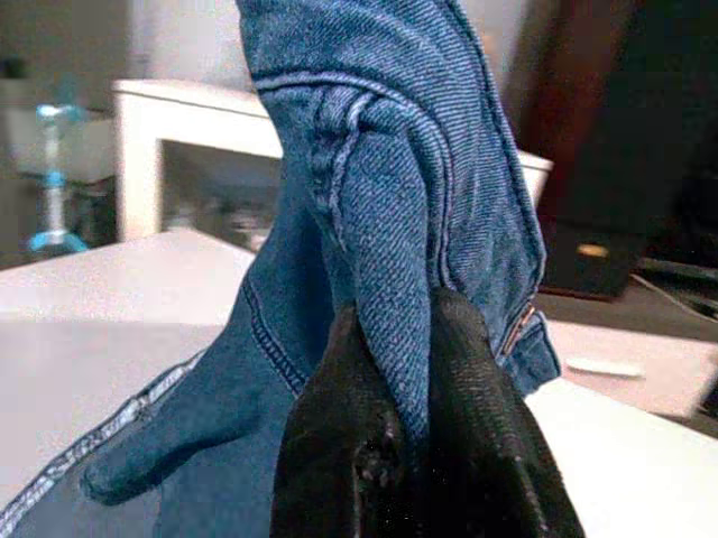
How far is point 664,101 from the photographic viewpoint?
32.73 inches

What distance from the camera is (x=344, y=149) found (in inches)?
3.19

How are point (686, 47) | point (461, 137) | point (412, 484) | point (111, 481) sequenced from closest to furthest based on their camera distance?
point (412, 484), point (461, 137), point (111, 481), point (686, 47)

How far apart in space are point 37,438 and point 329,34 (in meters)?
0.313

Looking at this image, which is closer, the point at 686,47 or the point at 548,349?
the point at 548,349

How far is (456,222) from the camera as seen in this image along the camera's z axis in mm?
97

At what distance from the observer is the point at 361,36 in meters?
0.083

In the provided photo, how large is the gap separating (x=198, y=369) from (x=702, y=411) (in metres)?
1.275

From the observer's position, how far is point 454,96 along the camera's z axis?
0.279ft

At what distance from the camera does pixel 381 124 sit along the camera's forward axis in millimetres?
79

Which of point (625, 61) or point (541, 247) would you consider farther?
point (625, 61)

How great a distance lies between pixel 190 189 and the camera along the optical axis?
0.815 metres

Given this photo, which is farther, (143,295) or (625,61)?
(625,61)

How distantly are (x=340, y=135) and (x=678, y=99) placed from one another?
39.50 inches

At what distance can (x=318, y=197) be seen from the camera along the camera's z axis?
0.278 ft

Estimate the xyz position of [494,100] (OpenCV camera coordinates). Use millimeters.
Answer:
(30, -35, 95)

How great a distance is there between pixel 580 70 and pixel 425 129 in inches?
39.24

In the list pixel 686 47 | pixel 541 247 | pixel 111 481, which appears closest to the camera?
pixel 541 247

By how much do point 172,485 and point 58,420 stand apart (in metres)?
0.136

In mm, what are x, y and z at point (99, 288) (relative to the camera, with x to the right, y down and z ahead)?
(-263, 26, 466)

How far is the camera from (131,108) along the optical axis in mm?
740

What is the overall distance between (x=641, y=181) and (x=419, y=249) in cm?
99.0

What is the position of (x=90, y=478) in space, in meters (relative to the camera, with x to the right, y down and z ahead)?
(-0.134, 0.109, 0.229)
